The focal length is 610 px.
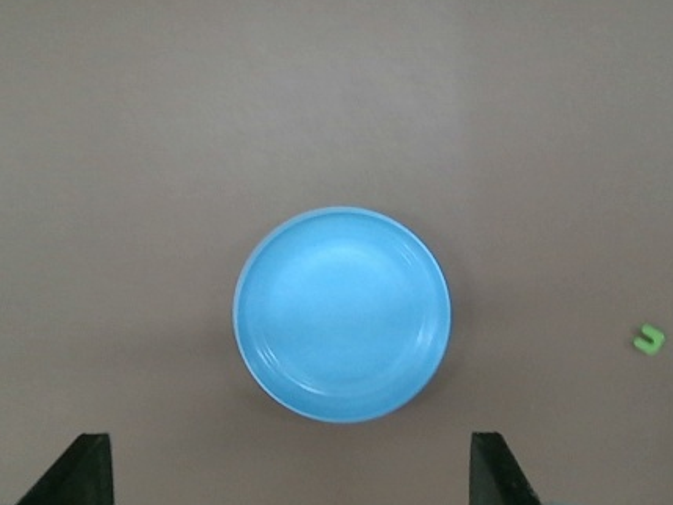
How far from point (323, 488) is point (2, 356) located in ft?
1.10

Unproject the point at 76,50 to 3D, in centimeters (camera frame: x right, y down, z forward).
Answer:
(-24.5, -19.0, 55.6)

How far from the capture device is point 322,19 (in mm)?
557

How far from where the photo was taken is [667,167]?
1.885 feet

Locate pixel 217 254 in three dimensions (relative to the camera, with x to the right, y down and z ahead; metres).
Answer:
(-0.113, 0.002, 0.577)

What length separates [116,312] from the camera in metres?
0.58

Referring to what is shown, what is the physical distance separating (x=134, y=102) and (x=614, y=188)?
0.46 meters

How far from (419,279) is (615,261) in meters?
0.19

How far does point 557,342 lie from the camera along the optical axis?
23.20 inches

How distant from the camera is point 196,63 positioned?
1.835 feet

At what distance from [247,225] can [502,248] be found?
24.4 centimetres

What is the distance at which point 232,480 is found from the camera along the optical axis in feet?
1.97

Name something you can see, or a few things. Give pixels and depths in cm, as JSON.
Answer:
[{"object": "blue plate", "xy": [342, 314], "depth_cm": 57.9}]

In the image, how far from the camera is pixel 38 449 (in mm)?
593

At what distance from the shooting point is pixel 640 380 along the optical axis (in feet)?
1.95
